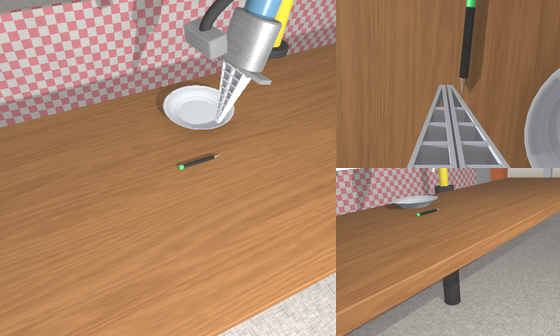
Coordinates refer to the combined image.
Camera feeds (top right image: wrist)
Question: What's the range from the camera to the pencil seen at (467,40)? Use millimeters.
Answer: 229 millimeters

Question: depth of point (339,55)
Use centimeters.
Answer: 24.0 centimeters

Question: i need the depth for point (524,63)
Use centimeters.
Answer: 24.2 centimeters

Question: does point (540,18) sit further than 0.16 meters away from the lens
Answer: Yes

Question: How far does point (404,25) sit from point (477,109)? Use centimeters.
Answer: 10.6 centimeters

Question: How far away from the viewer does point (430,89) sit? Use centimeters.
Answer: 24.9 centimeters

